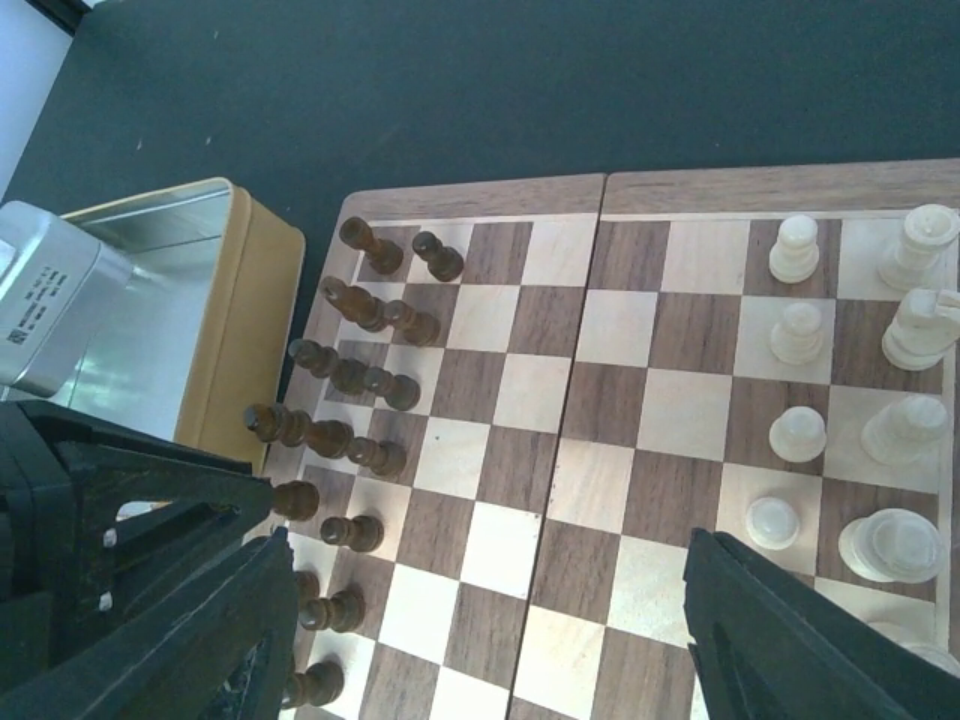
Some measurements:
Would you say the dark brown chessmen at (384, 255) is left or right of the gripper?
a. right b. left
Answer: b
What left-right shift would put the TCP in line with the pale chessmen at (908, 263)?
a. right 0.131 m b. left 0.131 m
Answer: a
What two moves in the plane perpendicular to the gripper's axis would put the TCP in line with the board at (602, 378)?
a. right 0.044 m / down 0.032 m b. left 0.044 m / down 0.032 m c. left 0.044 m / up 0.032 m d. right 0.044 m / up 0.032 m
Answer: a
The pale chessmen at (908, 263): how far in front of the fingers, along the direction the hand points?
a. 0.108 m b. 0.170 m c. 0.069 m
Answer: a
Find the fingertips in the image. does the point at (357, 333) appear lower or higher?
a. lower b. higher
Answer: b
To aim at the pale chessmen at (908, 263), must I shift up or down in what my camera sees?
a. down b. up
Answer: b
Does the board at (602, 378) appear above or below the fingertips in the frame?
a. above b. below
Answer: a
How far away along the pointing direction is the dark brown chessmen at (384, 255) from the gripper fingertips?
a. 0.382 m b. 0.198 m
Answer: b
